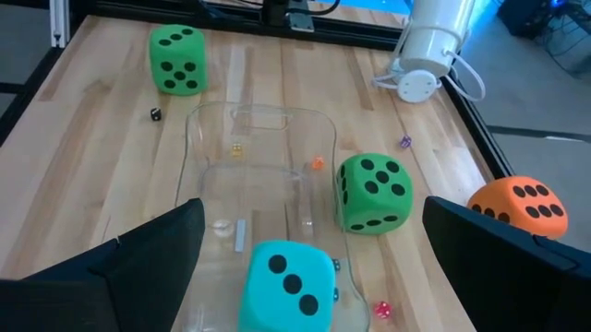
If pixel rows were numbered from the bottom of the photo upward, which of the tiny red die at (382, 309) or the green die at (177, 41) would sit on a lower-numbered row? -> The tiny red die.
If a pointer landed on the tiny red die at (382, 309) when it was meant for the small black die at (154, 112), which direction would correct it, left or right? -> Left.
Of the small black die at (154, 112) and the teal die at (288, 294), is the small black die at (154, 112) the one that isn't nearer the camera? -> Yes.
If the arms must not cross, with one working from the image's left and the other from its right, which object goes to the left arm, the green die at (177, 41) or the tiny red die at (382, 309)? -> The green die.
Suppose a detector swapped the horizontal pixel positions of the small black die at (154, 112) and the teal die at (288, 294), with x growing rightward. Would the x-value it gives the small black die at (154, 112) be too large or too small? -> Too large.
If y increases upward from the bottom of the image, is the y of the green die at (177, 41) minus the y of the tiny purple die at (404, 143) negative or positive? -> Positive.
